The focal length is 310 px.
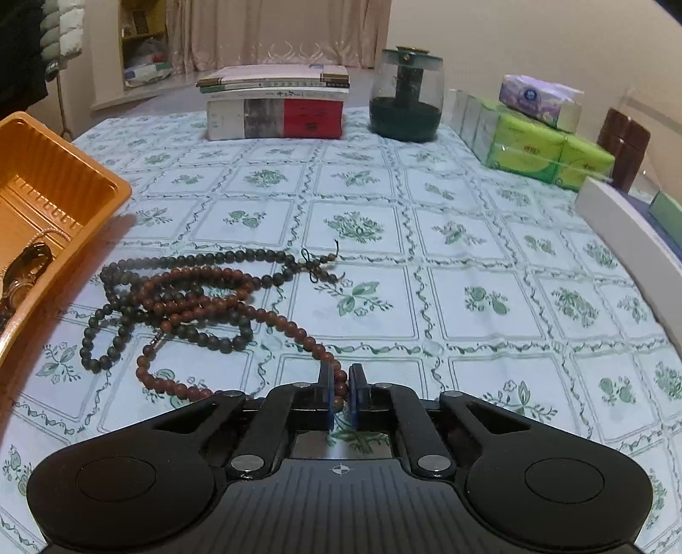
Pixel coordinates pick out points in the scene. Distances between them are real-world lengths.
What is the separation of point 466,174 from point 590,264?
7.85 inches

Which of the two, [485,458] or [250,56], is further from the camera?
[250,56]

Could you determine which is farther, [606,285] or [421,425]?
[606,285]

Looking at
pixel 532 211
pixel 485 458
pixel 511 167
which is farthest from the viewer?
pixel 511 167

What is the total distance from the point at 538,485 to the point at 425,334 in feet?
0.511

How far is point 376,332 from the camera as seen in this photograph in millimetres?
199

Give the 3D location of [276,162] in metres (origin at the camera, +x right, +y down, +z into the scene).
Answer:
(-0.082, -0.167, 0.372)

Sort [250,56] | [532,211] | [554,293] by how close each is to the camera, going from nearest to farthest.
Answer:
[554,293]
[532,211]
[250,56]

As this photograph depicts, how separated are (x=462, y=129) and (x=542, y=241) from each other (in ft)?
1.225

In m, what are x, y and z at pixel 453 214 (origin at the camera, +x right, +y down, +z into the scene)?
(0.115, -0.083, 0.307)

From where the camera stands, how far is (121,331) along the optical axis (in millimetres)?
172

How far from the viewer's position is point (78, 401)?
13.8 cm

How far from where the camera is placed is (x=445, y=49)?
3.173ft

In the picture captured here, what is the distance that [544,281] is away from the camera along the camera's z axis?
0.792ft

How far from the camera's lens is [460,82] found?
1059 mm

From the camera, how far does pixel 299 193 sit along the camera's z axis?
1.034 feet

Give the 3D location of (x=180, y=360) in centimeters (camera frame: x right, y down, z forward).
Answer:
(-9.7, 4.0, 17.2)

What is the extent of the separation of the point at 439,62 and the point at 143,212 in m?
0.481

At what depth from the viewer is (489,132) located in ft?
1.367

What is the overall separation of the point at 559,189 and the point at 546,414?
419 mm

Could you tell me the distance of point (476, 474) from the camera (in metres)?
0.051

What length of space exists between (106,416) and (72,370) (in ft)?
0.166

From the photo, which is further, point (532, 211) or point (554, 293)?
point (532, 211)
